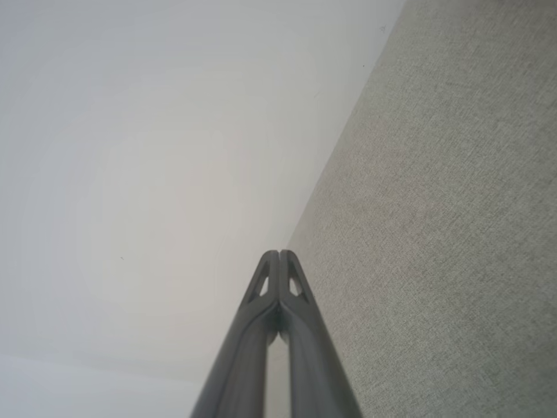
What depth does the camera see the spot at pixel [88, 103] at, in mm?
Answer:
470 millimeters.
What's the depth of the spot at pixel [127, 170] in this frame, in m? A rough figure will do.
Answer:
0.57 meters.
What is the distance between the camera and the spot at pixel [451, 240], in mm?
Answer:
167 millimeters.
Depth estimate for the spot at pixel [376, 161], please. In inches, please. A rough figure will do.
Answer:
10 inches.
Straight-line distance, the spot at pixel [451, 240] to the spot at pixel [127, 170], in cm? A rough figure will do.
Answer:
58 centimeters.
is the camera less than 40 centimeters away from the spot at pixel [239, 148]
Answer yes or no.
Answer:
No.
